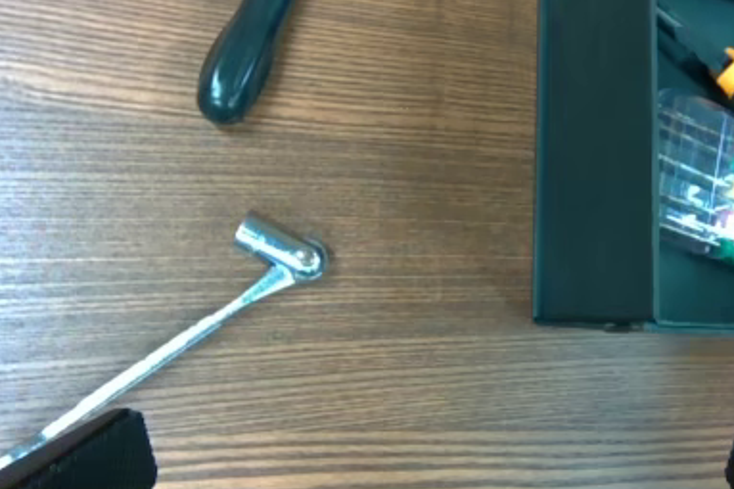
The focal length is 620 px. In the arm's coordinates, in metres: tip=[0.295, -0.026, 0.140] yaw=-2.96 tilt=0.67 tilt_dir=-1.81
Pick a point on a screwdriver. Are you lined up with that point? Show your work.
Screwdriver: at (238, 64)
Spot straight below the gripper: (320, 361)
Gap right in the image ≈ -0.037 m
Gap up in the image ≈ 0.107 m
Image right, in the arm's axes = (cos(yaw), sin(yaw)) = (cos(-2.96), sin(-2.96)) = (-0.984, -0.181)
Image up, in the arm's axes = (-sin(yaw), cos(yaw)) = (0.181, -0.984)
Move = gap right * image right + gap up * image up = -0.037 * (-0.984, -0.181) + 0.107 * (0.181, -0.984) = (0.056, -0.099) m
Target = tip + move = (0.295, -0.026) + (0.056, -0.099) = (0.351, -0.125) m
Distance to move = sqrt(0.056^2 + (-0.099)^2) = 0.114 m
Lined up (within 0.02 m)? 0.114 >= 0.02, so no
